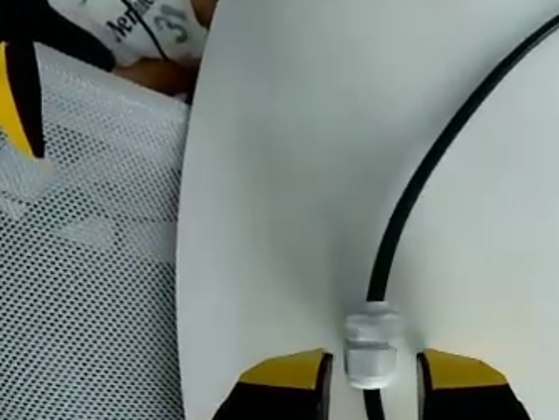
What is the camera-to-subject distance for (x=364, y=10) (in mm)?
192

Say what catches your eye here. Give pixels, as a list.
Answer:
- small white cable gland [370,348]

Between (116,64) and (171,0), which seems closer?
(116,64)

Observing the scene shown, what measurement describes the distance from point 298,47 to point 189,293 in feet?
0.52

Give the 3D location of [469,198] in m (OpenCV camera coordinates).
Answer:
(0.074, -0.004, 0.125)

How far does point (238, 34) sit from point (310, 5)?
0.199ft

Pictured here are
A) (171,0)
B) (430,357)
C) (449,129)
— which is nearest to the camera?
(430,357)

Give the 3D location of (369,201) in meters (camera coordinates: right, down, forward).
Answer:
(0.038, -0.003, 0.147)

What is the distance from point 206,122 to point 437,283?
0.17m

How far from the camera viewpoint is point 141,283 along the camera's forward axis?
207mm

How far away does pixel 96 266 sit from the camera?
19.5 cm

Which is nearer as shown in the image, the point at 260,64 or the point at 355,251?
the point at 355,251

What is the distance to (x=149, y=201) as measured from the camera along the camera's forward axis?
0.730ft

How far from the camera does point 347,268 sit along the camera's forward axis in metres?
0.14

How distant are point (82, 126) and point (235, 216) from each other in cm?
12.4

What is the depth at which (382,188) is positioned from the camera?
146 mm

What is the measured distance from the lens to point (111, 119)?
0.709 feet

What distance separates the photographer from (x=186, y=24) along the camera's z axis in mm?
554
